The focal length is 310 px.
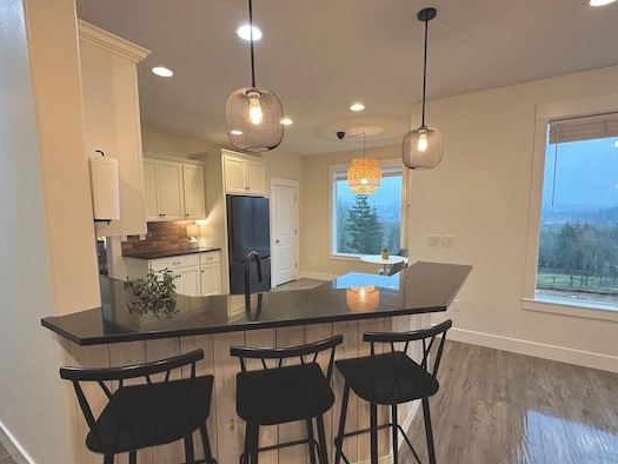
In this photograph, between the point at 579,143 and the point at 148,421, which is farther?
the point at 579,143

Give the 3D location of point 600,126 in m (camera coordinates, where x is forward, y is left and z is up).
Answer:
(2.72, -2.61, 0.94)

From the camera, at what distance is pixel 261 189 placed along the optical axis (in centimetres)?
546

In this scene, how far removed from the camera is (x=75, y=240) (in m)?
1.33

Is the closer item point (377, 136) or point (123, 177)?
point (123, 177)

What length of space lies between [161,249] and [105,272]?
1.02m

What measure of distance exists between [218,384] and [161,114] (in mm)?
3517

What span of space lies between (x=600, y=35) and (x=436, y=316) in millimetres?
2701

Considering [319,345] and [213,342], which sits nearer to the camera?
[319,345]

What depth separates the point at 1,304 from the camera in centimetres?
172

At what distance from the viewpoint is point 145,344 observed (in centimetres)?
133

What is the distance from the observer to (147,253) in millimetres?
4377

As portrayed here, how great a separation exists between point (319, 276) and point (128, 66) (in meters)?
5.35

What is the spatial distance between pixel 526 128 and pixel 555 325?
1.90 meters

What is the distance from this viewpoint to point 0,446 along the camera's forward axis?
6.22 feet

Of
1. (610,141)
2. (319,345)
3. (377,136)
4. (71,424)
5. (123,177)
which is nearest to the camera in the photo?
(319,345)

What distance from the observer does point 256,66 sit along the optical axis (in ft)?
8.60

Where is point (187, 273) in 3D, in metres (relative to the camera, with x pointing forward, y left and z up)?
(4.46, 1.74, -0.61)

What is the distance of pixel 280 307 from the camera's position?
4.71ft

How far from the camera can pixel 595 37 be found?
2.18 meters

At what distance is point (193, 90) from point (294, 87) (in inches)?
38.9

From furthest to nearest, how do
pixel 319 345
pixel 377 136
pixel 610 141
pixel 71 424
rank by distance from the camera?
pixel 377 136, pixel 610 141, pixel 71 424, pixel 319 345

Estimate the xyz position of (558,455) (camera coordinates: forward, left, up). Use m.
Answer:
(1.72, -1.48, -1.32)
